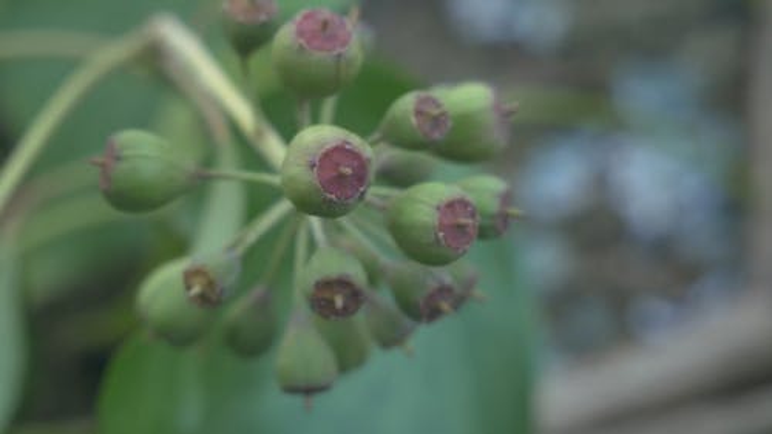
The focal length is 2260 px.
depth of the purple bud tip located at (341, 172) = 14 centimeters
